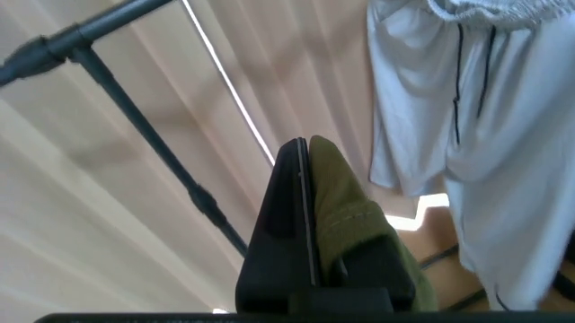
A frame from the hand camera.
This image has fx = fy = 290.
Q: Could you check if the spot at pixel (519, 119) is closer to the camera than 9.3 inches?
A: no
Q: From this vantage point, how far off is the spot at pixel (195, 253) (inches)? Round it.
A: about 42 inches
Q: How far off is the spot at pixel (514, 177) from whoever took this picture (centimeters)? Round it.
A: about 51 centimeters
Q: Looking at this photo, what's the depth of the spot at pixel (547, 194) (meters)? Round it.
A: about 0.46 meters
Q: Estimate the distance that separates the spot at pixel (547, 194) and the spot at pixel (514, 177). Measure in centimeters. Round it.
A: about 6 centimeters
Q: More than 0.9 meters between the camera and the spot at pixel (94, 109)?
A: no
